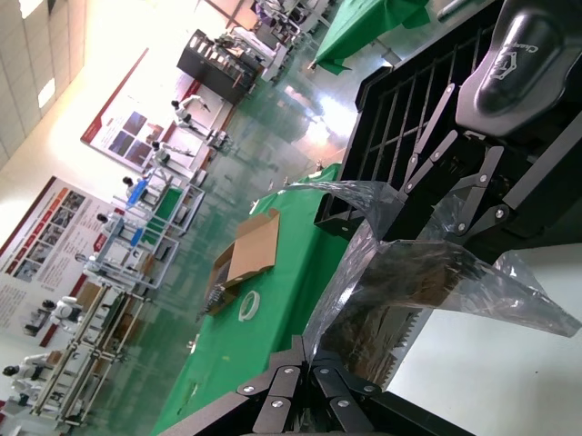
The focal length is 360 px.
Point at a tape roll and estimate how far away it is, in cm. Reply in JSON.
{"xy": [245, 313], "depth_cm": 106.2}
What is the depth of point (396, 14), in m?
1.494
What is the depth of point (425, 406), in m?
0.448
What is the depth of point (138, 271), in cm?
645.0
